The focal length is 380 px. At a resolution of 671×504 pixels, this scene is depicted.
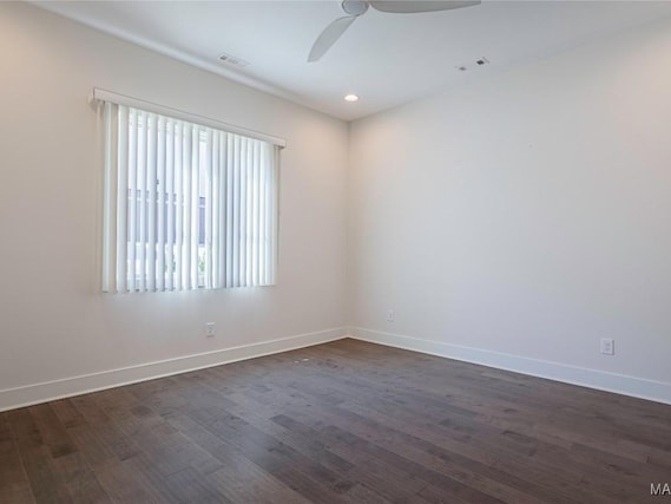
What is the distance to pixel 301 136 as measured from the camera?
4502 millimetres

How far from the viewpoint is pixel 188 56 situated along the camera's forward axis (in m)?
3.45

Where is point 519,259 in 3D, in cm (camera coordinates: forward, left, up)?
(349, -170, -7)

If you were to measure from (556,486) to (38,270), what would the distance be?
3428 millimetres

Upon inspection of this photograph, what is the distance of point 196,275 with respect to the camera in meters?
3.54

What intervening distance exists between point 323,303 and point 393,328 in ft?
2.96

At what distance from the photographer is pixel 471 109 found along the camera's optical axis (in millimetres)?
3860

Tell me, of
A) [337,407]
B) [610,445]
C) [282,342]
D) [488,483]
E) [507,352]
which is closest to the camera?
[488,483]

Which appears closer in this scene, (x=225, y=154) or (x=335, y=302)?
(x=225, y=154)

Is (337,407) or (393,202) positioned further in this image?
(393,202)

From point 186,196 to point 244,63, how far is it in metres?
1.34

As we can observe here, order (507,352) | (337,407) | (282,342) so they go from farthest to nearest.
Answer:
(282,342), (507,352), (337,407)

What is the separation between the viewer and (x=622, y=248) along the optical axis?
292 centimetres

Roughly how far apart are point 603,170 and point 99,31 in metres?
4.14

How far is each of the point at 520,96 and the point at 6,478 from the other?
4.43 metres

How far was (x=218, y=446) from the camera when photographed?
6.96ft

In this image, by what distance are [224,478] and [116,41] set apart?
3301mm

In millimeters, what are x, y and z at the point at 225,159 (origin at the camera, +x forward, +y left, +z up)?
(3771, 1061, 894)

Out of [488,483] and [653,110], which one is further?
[653,110]

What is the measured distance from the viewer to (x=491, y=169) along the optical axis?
3697 millimetres

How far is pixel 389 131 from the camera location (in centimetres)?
460

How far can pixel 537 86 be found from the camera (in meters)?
3.40

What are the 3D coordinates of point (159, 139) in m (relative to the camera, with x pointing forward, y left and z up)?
(3.31, 1.48, 0.95)
